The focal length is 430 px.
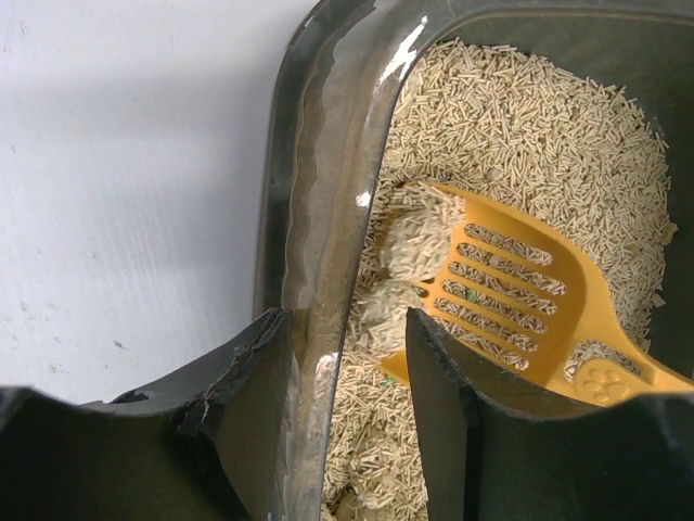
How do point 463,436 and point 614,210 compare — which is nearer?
point 463,436

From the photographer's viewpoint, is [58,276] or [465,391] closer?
[465,391]

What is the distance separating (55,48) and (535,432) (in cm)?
24.1

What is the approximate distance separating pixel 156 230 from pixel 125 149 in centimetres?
4.1

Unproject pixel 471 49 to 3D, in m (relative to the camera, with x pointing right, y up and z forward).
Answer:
(0.060, 0.105, 0.205)

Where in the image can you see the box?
[316, 217]

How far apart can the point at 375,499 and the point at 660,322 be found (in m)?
0.20

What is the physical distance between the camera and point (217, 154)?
0.692 ft

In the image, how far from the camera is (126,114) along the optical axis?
7.91 inches

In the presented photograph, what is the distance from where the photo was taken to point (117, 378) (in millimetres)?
224

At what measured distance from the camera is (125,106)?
200mm

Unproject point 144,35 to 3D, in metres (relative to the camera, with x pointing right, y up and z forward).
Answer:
(-0.095, 0.107, 0.196)

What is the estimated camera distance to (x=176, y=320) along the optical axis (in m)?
0.22

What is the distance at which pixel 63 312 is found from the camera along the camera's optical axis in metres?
0.21

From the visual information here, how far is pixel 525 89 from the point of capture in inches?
8.48

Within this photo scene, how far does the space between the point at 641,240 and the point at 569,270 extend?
10.1cm

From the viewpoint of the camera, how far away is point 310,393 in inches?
5.89

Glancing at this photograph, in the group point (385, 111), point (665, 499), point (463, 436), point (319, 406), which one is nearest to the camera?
point (665, 499)
